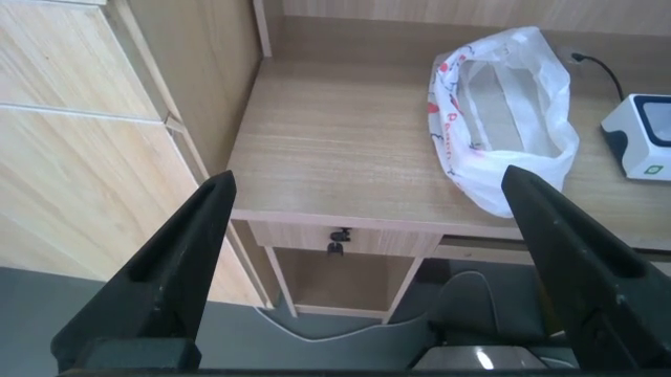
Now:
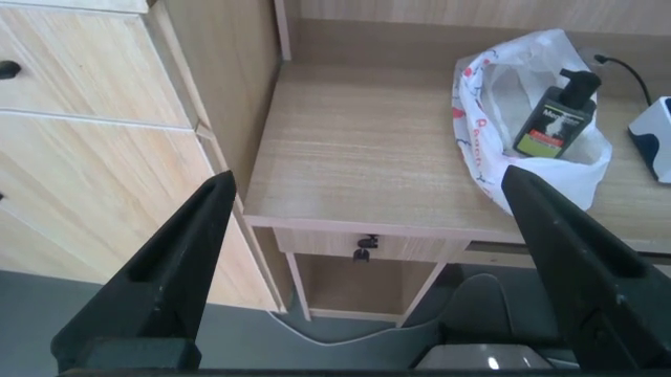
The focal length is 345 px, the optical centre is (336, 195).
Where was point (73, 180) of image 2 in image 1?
[51, 173]
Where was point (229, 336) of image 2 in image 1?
[216, 332]
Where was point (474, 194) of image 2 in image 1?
[446, 188]
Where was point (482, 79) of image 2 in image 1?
[458, 74]
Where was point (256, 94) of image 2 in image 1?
[233, 89]
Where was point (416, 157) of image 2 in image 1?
[390, 152]
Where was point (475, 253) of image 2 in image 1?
[449, 248]
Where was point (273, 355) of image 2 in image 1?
[259, 351]
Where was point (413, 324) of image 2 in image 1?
[399, 320]
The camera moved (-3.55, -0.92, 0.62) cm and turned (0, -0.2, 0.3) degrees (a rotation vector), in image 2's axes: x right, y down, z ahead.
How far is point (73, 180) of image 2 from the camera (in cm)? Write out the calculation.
In image 1: (51, 173)
Lens distortion: small
Corrected for the turn = (51, 173) rotated by (0, 0.2, -0.3) degrees = (53, 175)
Parallax in x = 53 − 73 = -20 px
Pixels from centre = 53 − 336 = -283 px
Depth = (focal length × move right − pixels from centre × move ahead) ÷ parallax = (345 × (-3.55) − (-283) × 0.62) ÷ (-20) = (-1224.75 − (-175.46)) ÷ (-20) = -1049.29 ÷ (-20) = 52.5 cm
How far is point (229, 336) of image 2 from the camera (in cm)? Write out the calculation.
In image 1: (216, 332)
Lens distortion: small
Corrected for the turn = (216, 332) rotated by (0, 0.2, -0.3) degrees = (218, 332)
Parallax in x = 218 − 229 = -11 px
Pixels from centre = 218 − 336 = -118 px
Depth = (focal length × move right − pixels from centre × move ahead) ÷ parallax = (345 × (-3.55) − (-118) × 0.62) ÷ (-11) = (-1224.75 − (-73.16)) ÷ (-11) = -1151.59 ÷ (-11) = 104.7 cm
